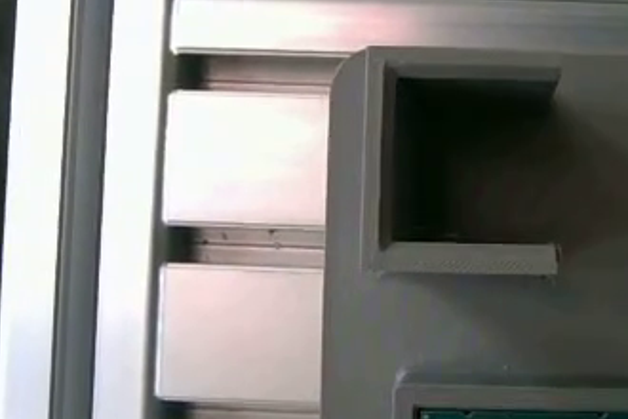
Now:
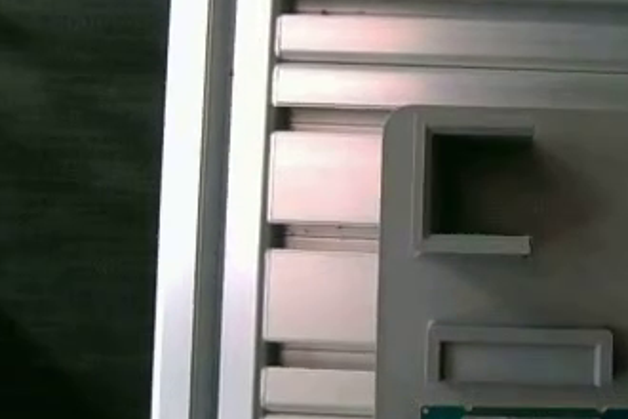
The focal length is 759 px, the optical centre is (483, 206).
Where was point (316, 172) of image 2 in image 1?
[236, 149]
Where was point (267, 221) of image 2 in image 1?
[163, 223]
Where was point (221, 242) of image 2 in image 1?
[97, 252]
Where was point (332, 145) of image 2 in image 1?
[258, 110]
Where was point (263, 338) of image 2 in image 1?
[156, 395]
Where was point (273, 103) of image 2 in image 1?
[172, 49]
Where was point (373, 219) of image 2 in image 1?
[318, 219]
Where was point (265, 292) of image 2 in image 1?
[159, 327]
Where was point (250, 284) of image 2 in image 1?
[137, 315]
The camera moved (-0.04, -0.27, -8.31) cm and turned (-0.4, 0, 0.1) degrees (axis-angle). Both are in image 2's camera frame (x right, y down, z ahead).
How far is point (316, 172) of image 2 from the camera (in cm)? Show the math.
Same point in image 1: (236, 149)
Lens distortion: small
Without the rotation = (236, 149) rotated by (0.4, 0, -0.1) degrees = (236, 144)
Parallax in x = 236 - 316 = -80 px
Pixels from centre = 236 - 483 = -247 px
Depth = (focal length * move right - pixels from centre * move ahead) / parallax = (759 * (-0.04) - (-247) * (-8.31)) / (-80) = (-30.36 - 2052.57) / (-80) = -2082.93 / (-80) = 26.0 cm
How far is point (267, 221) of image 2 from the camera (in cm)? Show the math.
Same point in image 1: (163, 223)
Lens distortion: small
Without the rotation = (163, 223) rotated by (0.4, 0, -0.1) degrees = (163, 218)
Parallax in x = 163 - 267 = -104 px
Pixels from centre = 163 - 483 = -320 px
Depth = (focal length * move right - pixels from centre * move ahead) / parallax = (759 * (-0.04) - (-320) * (-8.31)) / (-104) = (-30.36 - 2659.2) / (-104) = -2689.56 / (-104) = 25.9 cm
